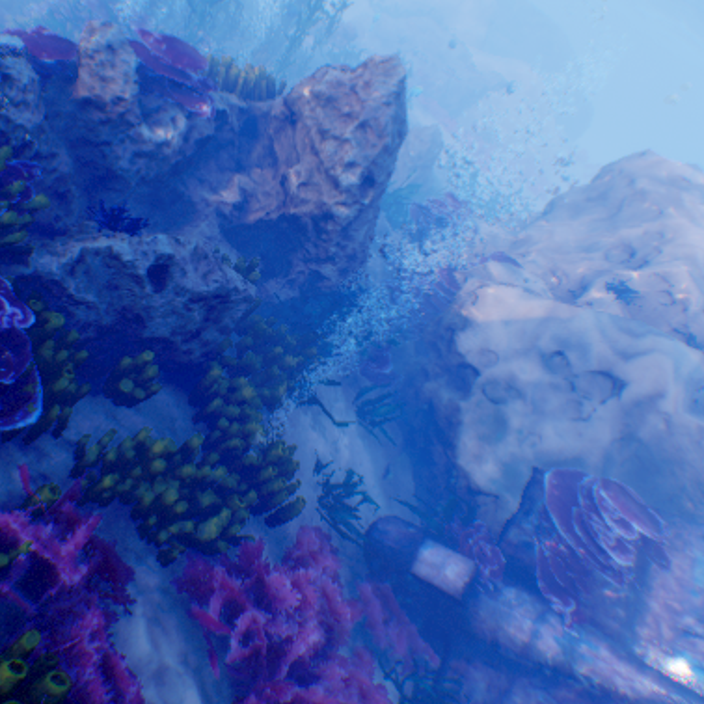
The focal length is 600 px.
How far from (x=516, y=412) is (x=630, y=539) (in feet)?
8.58

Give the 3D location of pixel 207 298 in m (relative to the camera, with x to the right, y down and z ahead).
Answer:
(-1.75, -0.65, 6.95)

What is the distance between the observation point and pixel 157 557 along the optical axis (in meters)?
5.79

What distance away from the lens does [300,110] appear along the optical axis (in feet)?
30.3

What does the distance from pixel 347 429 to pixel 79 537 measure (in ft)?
21.6

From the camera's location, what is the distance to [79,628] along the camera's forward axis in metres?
4.33

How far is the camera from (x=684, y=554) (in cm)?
930

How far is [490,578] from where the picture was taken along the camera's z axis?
30.3 ft

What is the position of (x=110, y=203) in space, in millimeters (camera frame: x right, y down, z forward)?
(-3279, -2017, 7565)

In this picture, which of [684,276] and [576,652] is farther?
[684,276]

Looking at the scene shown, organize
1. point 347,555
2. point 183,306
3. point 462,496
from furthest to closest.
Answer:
1. point 462,496
2. point 347,555
3. point 183,306

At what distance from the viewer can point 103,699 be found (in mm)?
4196

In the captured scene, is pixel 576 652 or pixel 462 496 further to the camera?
pixel 462 496

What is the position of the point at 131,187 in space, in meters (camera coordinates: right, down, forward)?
(-3.06, -2.29, 7.72)

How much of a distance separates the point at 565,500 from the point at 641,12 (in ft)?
260

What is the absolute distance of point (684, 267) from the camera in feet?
44.3

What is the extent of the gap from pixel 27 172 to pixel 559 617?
341 inches

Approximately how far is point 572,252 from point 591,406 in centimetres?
508

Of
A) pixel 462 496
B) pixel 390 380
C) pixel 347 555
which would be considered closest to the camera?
pixel 347 555

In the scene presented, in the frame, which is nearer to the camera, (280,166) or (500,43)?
(280,166)

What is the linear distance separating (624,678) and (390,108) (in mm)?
8207

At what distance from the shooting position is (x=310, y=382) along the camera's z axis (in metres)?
9.36

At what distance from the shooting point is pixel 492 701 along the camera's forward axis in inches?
337
